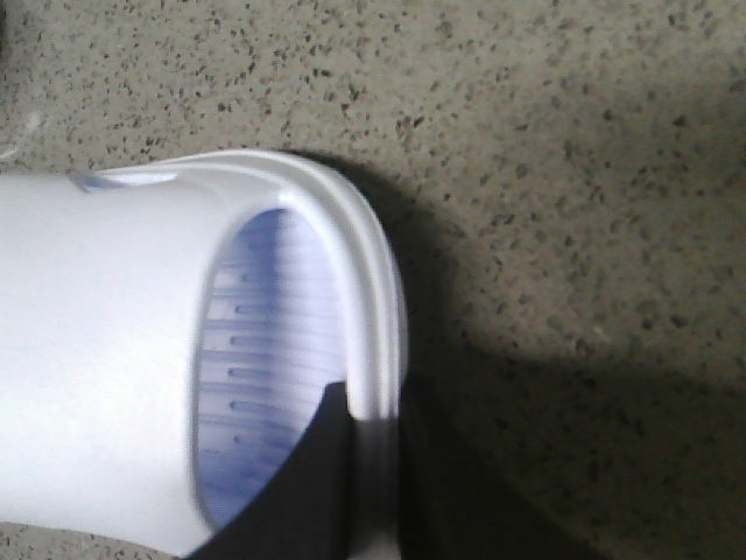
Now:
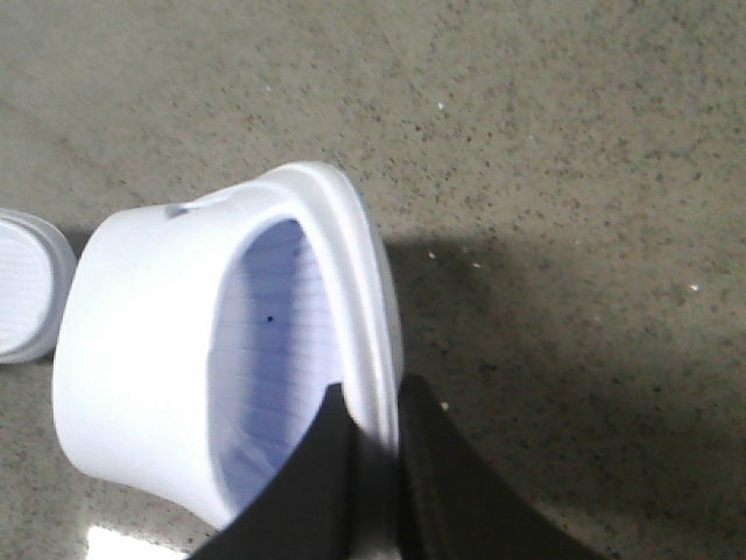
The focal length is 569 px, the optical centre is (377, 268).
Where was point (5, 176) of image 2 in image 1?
out of view
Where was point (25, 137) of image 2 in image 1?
out of view
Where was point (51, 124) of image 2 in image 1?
out of view
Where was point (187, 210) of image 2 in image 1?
moved
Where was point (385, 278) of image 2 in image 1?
moved
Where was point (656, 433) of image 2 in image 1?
[676, 195]
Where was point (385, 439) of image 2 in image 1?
moved
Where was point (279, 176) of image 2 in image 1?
moved
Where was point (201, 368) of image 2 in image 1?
moved
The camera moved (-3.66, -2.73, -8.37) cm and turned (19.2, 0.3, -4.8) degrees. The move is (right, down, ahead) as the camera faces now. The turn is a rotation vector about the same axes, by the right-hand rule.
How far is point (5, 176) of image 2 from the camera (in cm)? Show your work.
Same point in image 1: out of view, so can't triangulate
Estimated depth ≈ 49.0 cm
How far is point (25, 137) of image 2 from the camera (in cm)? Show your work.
Same point in image 1: out of view, so can't triangulate
Estimated depth ≈ 50.4 cm
